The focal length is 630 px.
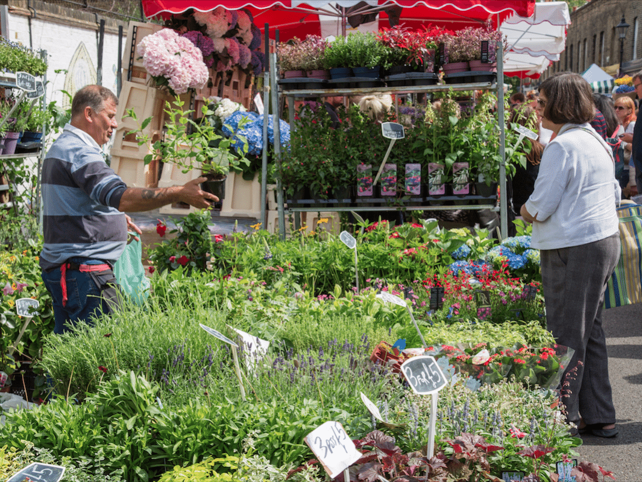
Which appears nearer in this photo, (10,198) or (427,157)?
(427,157)

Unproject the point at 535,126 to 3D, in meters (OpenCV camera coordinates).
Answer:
(2.19, -1.17, 6.39)

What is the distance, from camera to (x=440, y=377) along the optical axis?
1804 mm

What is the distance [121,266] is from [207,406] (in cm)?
155

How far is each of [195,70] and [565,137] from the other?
360 centimetres

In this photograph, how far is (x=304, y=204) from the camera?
5212 millimetres

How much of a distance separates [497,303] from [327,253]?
123cm

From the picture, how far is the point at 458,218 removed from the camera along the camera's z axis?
6.19 metres

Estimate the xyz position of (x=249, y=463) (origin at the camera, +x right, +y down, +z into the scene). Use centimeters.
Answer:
(-21, 66, 186)

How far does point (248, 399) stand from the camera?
2181 mm

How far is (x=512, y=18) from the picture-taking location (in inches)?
391

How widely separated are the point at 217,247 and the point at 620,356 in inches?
127

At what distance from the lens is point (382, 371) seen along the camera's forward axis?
246 cm

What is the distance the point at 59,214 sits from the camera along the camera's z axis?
3099mm

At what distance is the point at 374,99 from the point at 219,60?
163 cm

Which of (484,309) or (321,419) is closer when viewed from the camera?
(321,419)

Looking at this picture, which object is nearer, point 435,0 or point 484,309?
point 484,309

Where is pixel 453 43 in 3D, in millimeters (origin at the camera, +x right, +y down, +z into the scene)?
(996, -1480, 4699)

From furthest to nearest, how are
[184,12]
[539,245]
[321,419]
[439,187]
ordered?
[184,12]
[439,187]
[539,245]
[321,419]

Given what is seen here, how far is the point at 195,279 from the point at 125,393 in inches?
68.3

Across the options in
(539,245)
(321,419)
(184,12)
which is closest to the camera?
(321,419)

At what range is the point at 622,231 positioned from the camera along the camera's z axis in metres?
3.49

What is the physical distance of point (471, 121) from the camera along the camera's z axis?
4.85 metres
